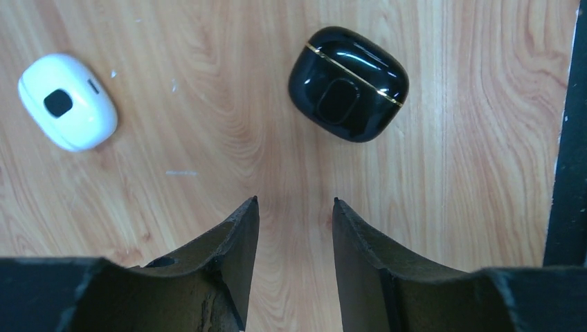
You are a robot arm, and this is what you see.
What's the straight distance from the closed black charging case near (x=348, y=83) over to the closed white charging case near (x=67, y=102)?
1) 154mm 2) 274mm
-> 1
